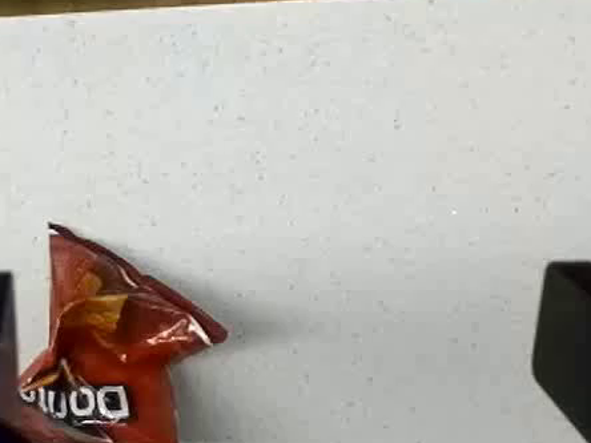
Q1. Find the distance between the packet near (x=120, y=351) and the spot at pixel (x=434, y=157). Answer in a sentence.
A1. The distance is about 22.5 cm.

Q2. Say how far the spot at pixel (x=308, y=257) is from the spot at pixel (x=288, y=226). Tell me briefly.
A2. Looks like 2.3 cm.

Q3. Next, the distance between the spot at pixel (x=36, y=190) and the spot at pixel (x=124, y=359). Tell me briefly.
A3. Straight line: 11.9 cm.

Q4. Depth estimate for the spot at pixel (x=288, y=226), please. Tell me briefly.
A4. 61.4 cm.

Q5. Length of the straight line joining the spot at pixel (x=292, y=225) and the spot at pixel (x=293, y=321)? Answer in a sentence.
A5. That's roughly 6.1 cm.

